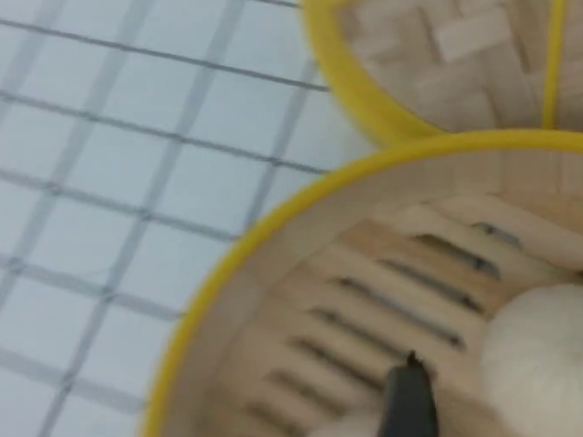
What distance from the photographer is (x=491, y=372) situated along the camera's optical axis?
25.6cm

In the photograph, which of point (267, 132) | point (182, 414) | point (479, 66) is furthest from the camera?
point (267, 132)

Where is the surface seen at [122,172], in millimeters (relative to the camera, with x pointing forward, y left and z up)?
(410, 88, 24)

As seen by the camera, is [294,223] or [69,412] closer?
[294,223]

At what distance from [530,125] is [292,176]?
115mm

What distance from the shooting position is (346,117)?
373 millimetres

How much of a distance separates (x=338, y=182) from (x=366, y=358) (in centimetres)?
6.7

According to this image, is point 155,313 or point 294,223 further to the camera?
point 155,313

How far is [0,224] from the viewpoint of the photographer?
1.397 feet

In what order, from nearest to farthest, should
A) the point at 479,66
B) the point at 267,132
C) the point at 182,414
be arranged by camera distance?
the point at 182,414
the point at 479,66
the point at 267,132

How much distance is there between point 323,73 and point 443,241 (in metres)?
0.117

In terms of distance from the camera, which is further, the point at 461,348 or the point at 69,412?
the point at 69,412

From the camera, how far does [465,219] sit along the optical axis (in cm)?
27.2

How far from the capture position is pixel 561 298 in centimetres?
25.6

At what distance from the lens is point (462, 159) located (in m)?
0.264

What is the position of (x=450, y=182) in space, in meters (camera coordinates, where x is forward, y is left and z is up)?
(0.266, -0.055, 0.012)

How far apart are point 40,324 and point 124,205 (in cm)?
7.2

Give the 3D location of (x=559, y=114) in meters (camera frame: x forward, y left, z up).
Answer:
(0.302, -0.104, 0.040)

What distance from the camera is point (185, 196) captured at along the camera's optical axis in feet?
1.278

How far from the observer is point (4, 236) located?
16.61 inches

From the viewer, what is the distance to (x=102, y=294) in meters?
0.385

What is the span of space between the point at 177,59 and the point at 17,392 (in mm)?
190

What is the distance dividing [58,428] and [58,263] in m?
0.084
